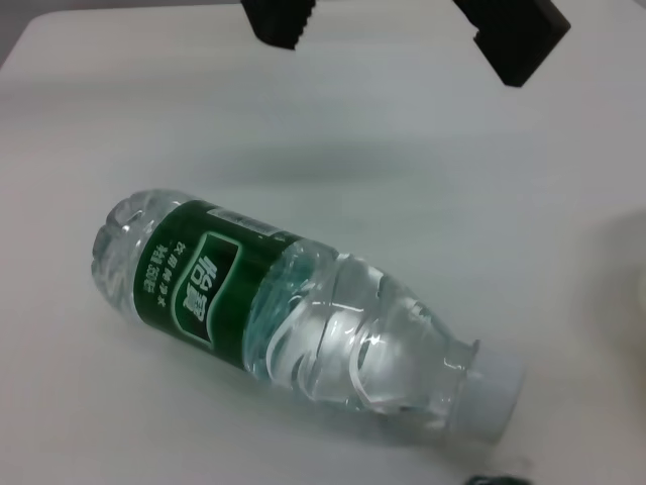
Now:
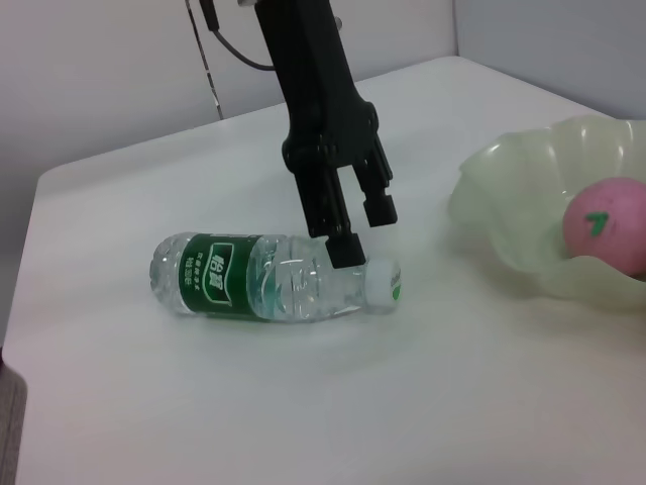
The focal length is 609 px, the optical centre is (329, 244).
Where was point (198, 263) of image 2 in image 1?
[173, 261]
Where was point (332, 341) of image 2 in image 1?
[372, 462]
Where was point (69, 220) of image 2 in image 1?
[37, 98]
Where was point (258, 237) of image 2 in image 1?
[290, 243]
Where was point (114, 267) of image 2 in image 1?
[69, 194]
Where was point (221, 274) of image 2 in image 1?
[206, 295]
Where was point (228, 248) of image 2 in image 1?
[231, 249]
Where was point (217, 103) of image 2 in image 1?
out of view
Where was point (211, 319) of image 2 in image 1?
[179, 342]
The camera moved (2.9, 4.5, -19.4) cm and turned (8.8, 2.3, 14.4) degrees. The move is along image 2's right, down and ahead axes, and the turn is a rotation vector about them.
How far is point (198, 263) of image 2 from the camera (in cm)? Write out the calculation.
Match in image 1: (173, 261)
Lens distortion: small
Without the rotation = (173, 261) rotated by (-8.8, -2.3, -14.4) degrees = (165, 399)
Parallax in y = 399 - 263 = 136 px
Pixels from centre = 399 - 244 = 155 px
Depth = (focal length * move down - pixels from centre * move ahead) / parallax = (609 * 4.5 - 155 * (-19.4)) / 136 = (2740.5 - (-3007)) / 136 = 5747.5 / 136 = 42.3 cm
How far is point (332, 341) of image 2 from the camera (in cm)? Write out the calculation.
Match in image 1: (372, 462)
Lens distortion: small
Without the rotation = (372, 462) rotated by (-8.8, -2.3, -14.4) degrees = (418, 556)
Parallax in y = 556 - 341 = 215 px
Pixels from centre = 556 - 244 = 312 px
Depth = (focal length * move down - pixels from centre * move ahead) / parallax = (609 * 4.5 - 312 * (-19.4)) / 215 = (2740.5 - (-6052.8)) / 215 = 8793.3 / 215 = 40.9 cm
